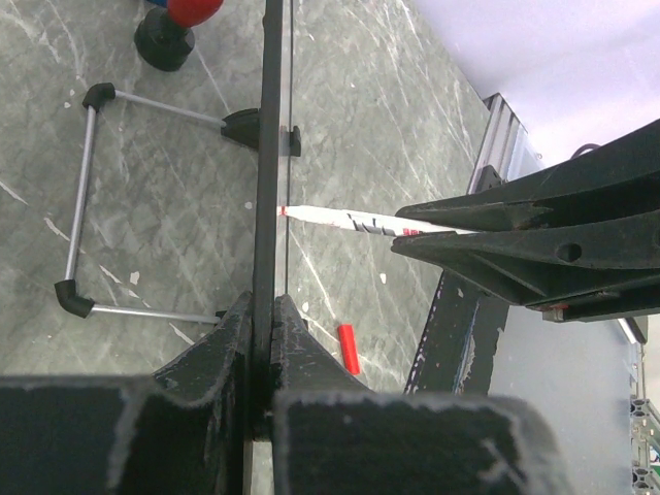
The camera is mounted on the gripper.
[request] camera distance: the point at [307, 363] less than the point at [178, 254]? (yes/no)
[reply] Yes
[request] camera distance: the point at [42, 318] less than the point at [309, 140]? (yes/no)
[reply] Yes
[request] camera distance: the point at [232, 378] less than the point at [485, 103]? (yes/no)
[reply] Yes
